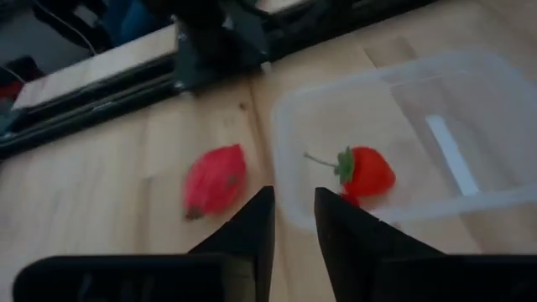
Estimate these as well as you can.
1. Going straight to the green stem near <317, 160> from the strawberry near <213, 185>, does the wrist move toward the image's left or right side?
right
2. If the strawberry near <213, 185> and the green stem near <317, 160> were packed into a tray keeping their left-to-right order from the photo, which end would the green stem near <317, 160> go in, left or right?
right
